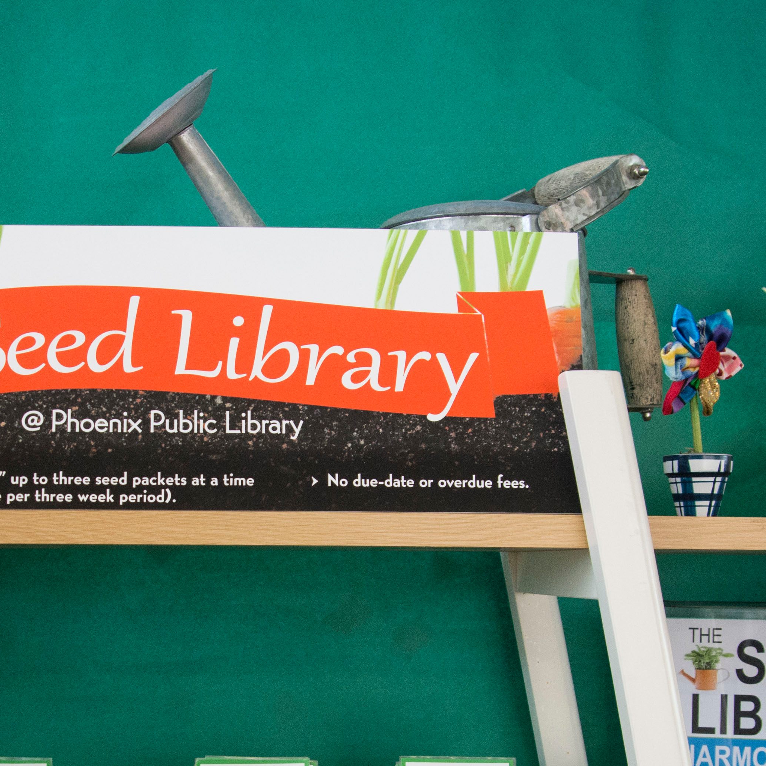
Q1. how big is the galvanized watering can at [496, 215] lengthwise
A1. around 44.9 cm

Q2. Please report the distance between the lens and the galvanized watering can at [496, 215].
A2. Maybe 111.6 cm.

